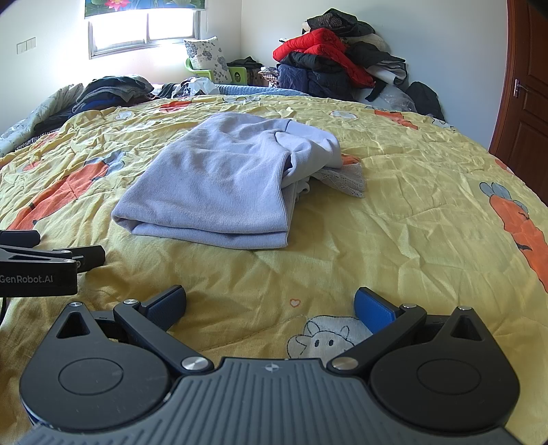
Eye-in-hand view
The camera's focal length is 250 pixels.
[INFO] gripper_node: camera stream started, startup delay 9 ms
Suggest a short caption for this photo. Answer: Folded garment on a bed
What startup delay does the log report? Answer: The log reports a startup delay of 9 ms.
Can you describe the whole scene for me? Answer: A black two-fingered gripper is held over a bed with a yellow printed cover, where a greyish garment lies folded. Piles of clothes sit along the far edge of the bed. Behind it are pale walls, a window and a brown door.
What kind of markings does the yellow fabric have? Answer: It has printed cartoon-like figures, some of them orange and grey.
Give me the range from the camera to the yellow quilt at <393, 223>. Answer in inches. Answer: 7.9 inches
